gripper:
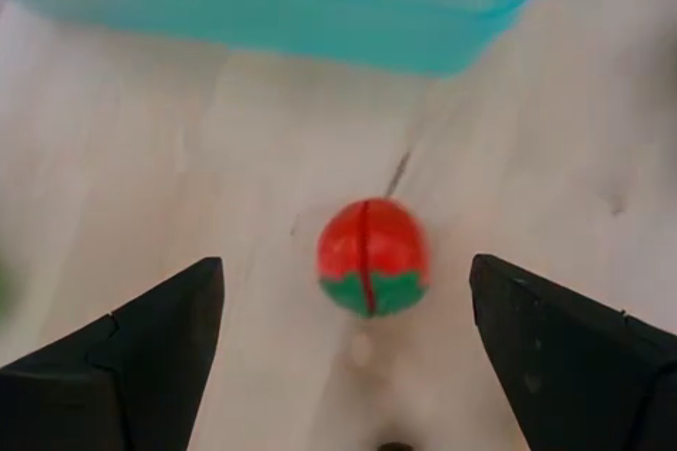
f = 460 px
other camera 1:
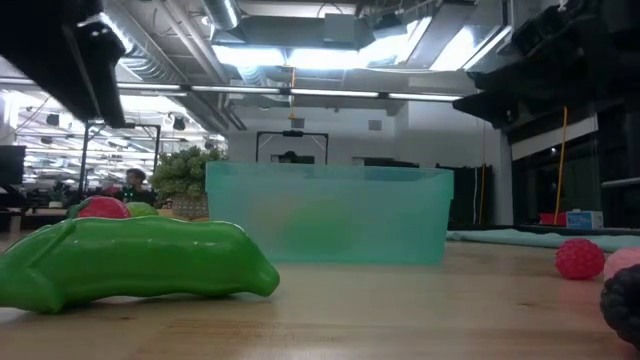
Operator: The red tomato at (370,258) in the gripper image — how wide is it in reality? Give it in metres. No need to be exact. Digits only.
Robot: 0.04
